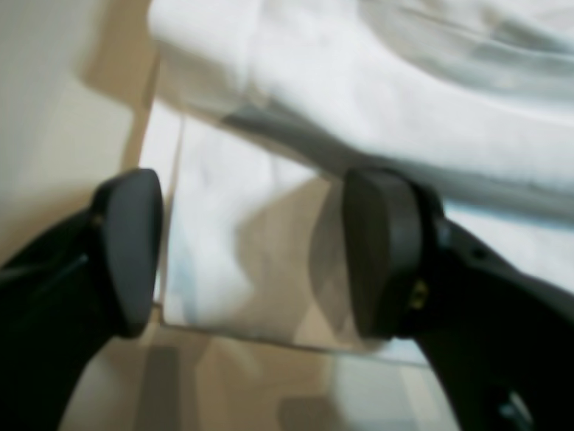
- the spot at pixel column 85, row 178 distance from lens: 12.2 centimetres
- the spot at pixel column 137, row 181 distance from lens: 9.4 centimetres
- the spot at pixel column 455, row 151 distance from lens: 10.2 centimetres
